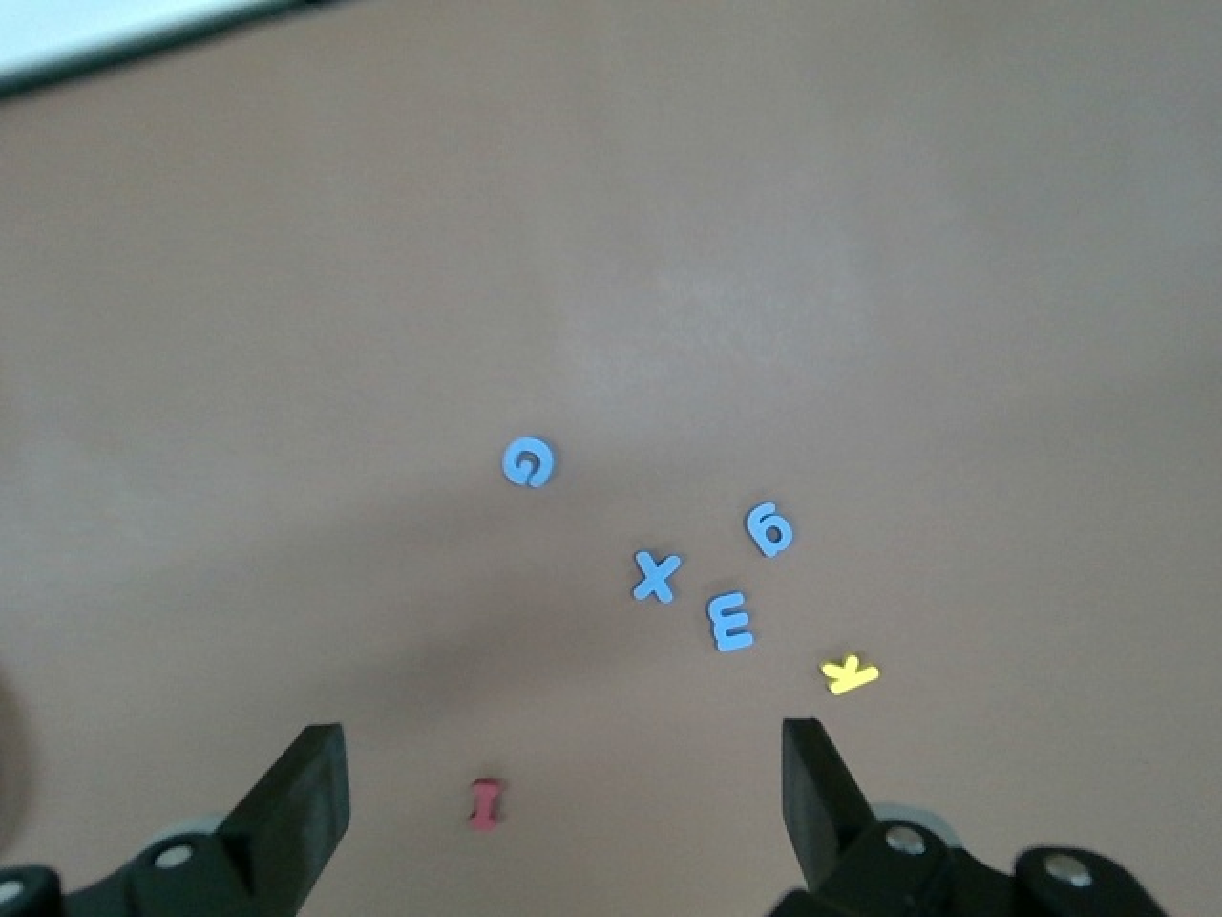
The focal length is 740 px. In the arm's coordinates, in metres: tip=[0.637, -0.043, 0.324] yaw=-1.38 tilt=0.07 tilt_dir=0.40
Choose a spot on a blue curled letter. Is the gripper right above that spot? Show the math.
Blue curled letter: at (527, 463)
Spot straight below the gripper: (601, 525)
Offset right in the picture ≈ -0.048 m
Offset up in the picture ≈ 0.043 m
Picture right, in the arm's axes = (cos(yaw), sin(yaw)) = (cos(-1.38), sin(-1.38)) = (0.190, -0.982)
Picture up, in the arm's axes = (-sin(yaw), cos(yaw)) = (0.982, 0.190)
Move = offset right × picture right + offset up × picture up = -0.048 × (0.190, -0.982) + 0.043 × (0.982, 0.190) = (0.033, 0.055) m
New position = tip + move = (0.637, -0.043) + (0.033, 0.055) = (0.670, 0.012) m
Length of the move = √(0.033² + 0.055²) = 0.064 m
Lined up (within 0.02 m)? 0.064 ≥ 0.02, so no
